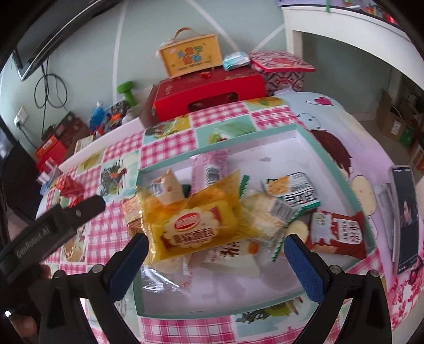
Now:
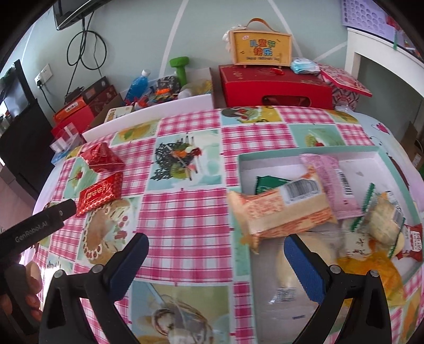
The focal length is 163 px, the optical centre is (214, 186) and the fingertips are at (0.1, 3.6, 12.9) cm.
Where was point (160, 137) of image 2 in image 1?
[104, 163]
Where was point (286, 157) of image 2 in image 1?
[179, 162]
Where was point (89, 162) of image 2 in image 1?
[60, 191]
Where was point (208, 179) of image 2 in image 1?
[128, 191]
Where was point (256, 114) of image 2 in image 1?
[170, 127]
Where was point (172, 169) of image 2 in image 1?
[109, 188]
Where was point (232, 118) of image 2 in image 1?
[150, 136]
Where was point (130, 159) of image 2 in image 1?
[87, 184]
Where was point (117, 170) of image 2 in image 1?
[80, 193]
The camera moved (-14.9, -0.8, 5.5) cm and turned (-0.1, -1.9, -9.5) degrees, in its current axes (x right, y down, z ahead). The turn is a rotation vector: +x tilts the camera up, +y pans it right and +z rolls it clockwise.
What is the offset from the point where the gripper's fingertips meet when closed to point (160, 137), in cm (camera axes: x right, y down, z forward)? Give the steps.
In image 1: (104, 163)
Lens distortion: too large to triangulate
Depth ≈ 29.4 cm
Right of the camera ≈ -10.6 cm
Down from the camera ≈ -9.6 cm
From the fingertips = (right, down, depth) - fingertips = (-10.6, -9.6, 29.4) - (0.1, 3.6, 12.9) = (-10.7, -13.2, 16.5) cm
Between the fingers? no
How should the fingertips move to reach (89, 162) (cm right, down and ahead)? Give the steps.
In image 1: (60, 191)
Lens distortion: too large to triangulate
Depth ≈ 21.5 cm
Right of the camera ≈ -21.3 cm
Down from the camera ≈ -4.1 cm
From the fingertips = (right, down, depth) - fingertips = (-21.3, -4.1, 21.5) - (0.1, 3.6, 12.9) = (-21.4, -7.7, 8.6) cm
Between the fingers? no
